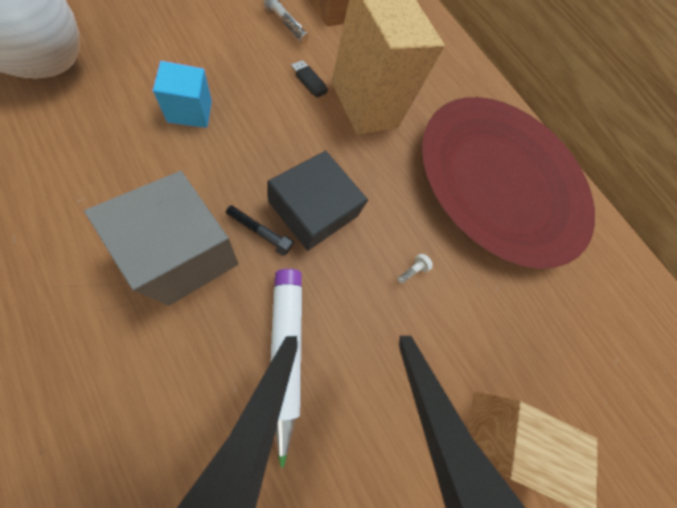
what's the real distance pixel column 491, row 277 to the block at column 315, row 199
A: 97 millimetres
B: 166 millimetres
Answer: B
How far away does the block at column 315, row 199 sit from the point where this was shot?
A: 411 millimetres
B: 275 millimetres
C: 184 millimetres
D: 123 millimetres
Answer: C
camera to the box at column 384, row 61 distance pls
A: 113 millimetres
B: 188 millimetres
Answer: B
I want the depth gap: how far behind the marker at column 283, row 327 is pixel column 491, row 277?
A: 69 millimetres
B: 129 millimetres
Answer: A
how far is it the bolt at column 421, row 263 to the cube at column 163, row 238
A: 170 millimetres
B: 372 millimetres
Answer: A
Distance of the bolt at column 421, row 263 from the lens?
A: 209 millimetres
B: 107 millimetres
Answer: A
Estimate depth: the cube at column 163, row 238.
A: 920 millimetres
B: 485 millimetres
C: 135 millimetres
D: 256 millimetres
Answer: C
